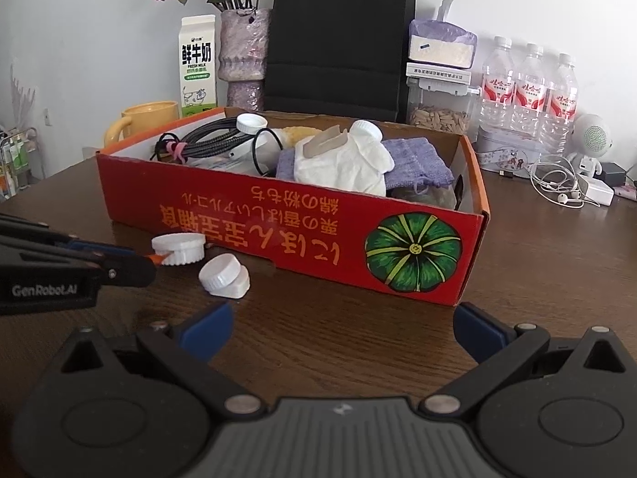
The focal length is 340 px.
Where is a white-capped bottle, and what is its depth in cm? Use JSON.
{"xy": [529, 97], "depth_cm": 50.5}
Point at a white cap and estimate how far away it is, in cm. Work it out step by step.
Pixel: (362, 126)
Edge pixels: (352, 125), (382, 133)
Size in pixels = sqrt((382 - 352)^2 + (133 - 125)^2) = 31 px
True size: about 2.8 cm
Depth = focal length * true size / size in pixels = 340 * 2.8 / 31 = 30.7 cm
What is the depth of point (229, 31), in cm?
55.2
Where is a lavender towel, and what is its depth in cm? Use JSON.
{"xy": [410, 153], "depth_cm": 29.5}
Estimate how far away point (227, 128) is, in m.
0.359
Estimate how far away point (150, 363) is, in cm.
7.2
